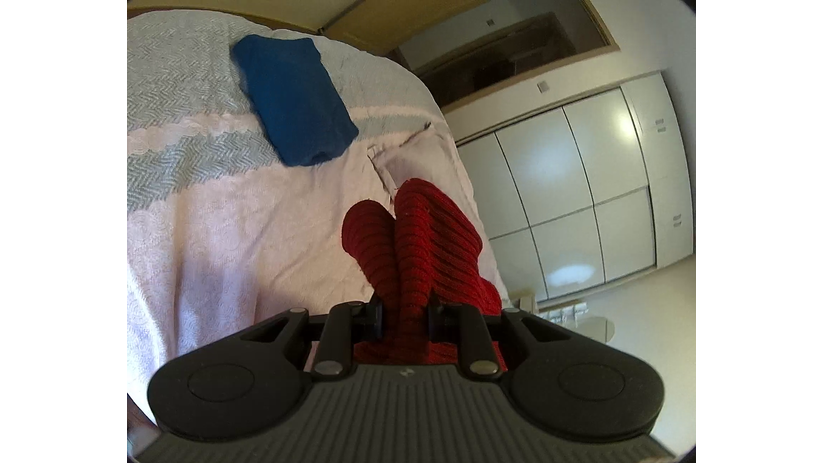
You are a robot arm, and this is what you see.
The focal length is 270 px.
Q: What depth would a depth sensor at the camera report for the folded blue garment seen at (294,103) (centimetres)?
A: 38.8 centimetres
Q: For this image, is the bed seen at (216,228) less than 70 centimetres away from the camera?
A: yes
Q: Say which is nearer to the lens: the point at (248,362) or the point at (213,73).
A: the point at (248,362)
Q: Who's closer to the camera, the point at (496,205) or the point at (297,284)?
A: the point at (297,284)
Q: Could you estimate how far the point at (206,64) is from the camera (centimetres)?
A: 27.4 centimetres
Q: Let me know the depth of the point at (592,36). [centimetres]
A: 157.1 centimetres
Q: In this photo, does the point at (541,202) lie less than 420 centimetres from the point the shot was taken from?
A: yes
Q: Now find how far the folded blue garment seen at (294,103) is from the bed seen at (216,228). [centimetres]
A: 24.2 centimetres
